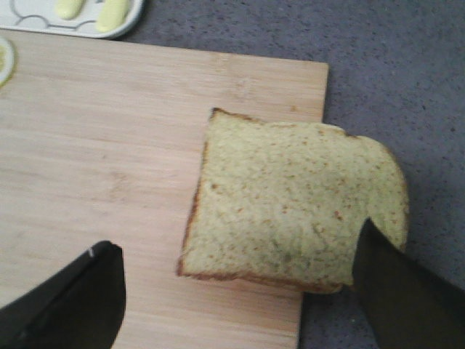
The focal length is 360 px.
(1) Please give the three-axis offset from the jaws to the wooden cutting board at 104,119.
Solution: About 104mm left, 5mm up and 181mm forward.
(2) Does the end effector have to travel left to line up with the thick bread at 286,195?
Solution: No
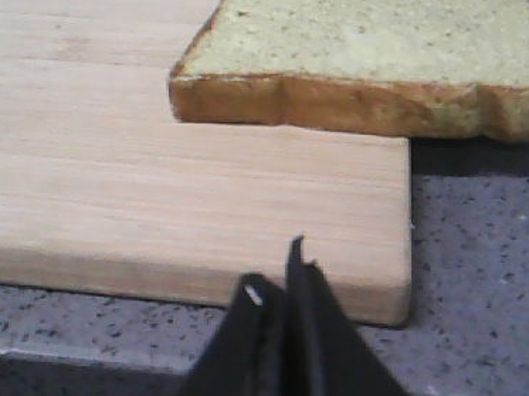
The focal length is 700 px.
(3) Please give the three-axis offset from the jaws to the thick bread at 461,74.
Solution: About 63mm right, 5mm up and 137mm forward.
(4) Does the end effector have to travel left to line up with the wooden cutting board at 4,142?
Solution: Yes
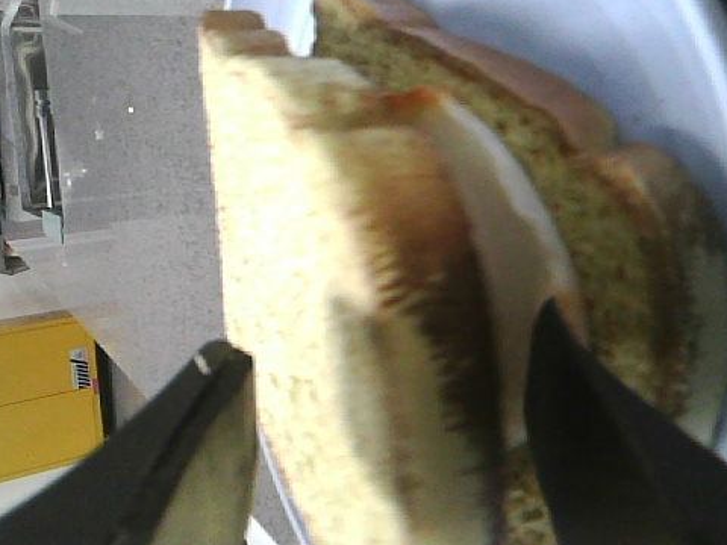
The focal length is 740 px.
(5) Please give the three-axis offset from the jaws to the sandwich at 421,186.
Solution: About 5mm right, 27mm up and 19mm forward.
